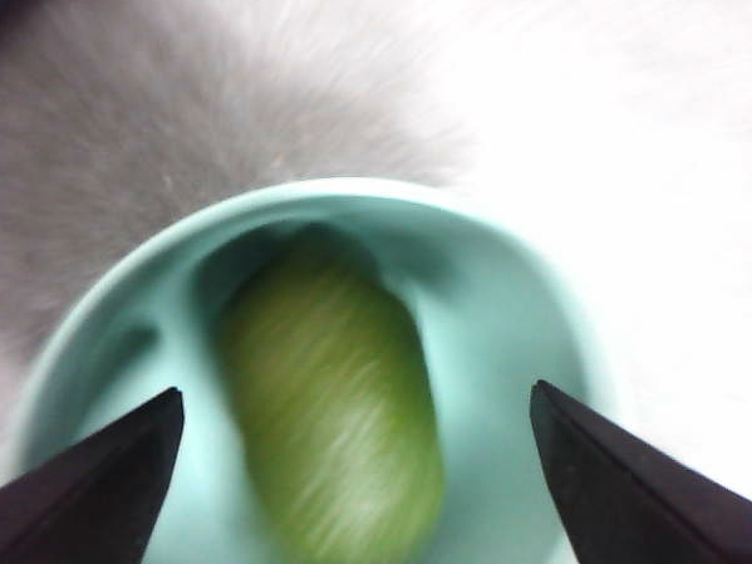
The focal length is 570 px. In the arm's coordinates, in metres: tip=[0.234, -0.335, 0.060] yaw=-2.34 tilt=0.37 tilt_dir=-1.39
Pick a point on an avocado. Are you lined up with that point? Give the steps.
Avocado: at (332, 406)
Spot straight below the gripper: (364, 400)
Error right in the image: about -0.007 m
Error up in the image: about -0.001 m
Image right, in the arm's axes = (cos(yaw), sin(yaw)) = (cos(-2.34), sin(-2.34)) = (-0.696, -0.718)
Image up, in the arm's axes = (-sin(yaw), cos(yaw)) = (0.718, -0.696)
Move = error right * image right + error up * image up = -0.007 * (-0.696, -0.718) + (-0.001) * (0.718, -0.696) = (0.004, 0.006) m
New position = tip + move = (0.234, -0.335) + (0.004, 0.006) = (0.238, -0.329) m
Distance to move = sqrt(0.004^2 + 0.006^2) = 0.007 m
Lined up (within 0.02 m)? 0.007 < 0.02, so yes
